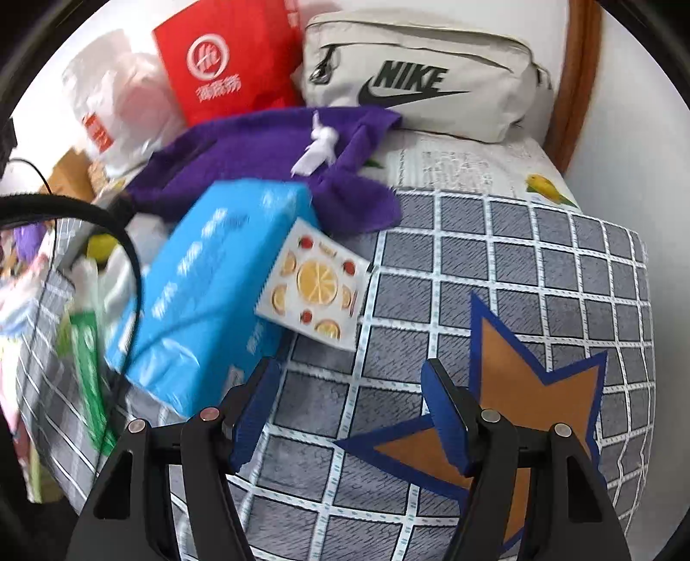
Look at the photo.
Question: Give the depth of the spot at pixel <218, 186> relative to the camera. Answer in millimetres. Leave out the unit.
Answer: 173

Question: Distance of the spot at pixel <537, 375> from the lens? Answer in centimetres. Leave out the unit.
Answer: 13.5

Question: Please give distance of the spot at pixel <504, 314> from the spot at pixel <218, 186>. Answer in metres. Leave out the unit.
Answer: 0.227

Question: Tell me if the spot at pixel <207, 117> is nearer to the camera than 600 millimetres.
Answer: Yes.

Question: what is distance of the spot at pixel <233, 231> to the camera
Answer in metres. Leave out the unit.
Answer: 0.138

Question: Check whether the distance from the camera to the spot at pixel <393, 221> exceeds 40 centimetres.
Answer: No.

